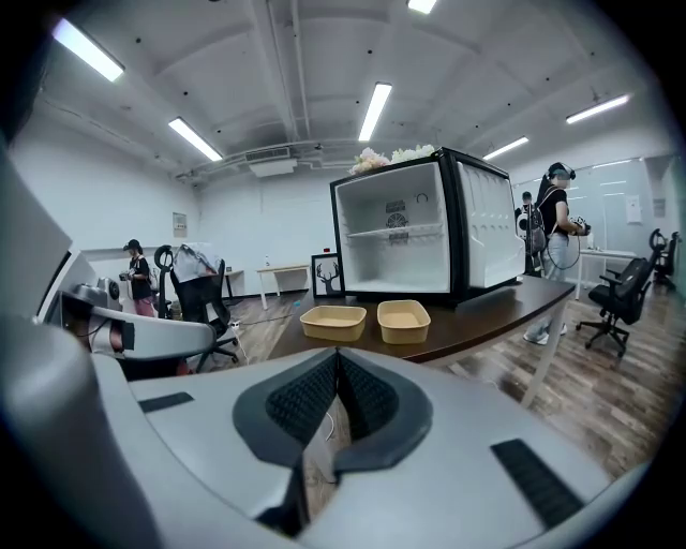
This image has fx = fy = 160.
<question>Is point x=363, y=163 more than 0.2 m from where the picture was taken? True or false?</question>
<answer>True.</answer>
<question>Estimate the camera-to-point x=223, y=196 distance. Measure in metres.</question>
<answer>Around 3.40 m.</answer>
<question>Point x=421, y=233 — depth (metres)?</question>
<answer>Around 0.66 m.</answer>
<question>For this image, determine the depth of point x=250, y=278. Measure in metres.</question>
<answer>Around 3.65 m.</answer>
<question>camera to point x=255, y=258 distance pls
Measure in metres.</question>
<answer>Around 3.62 m.</answer>
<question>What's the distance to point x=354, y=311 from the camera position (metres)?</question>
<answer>Around 0.46 m.</answer>
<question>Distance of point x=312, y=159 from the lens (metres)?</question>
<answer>Around 3.08 m.</answer>
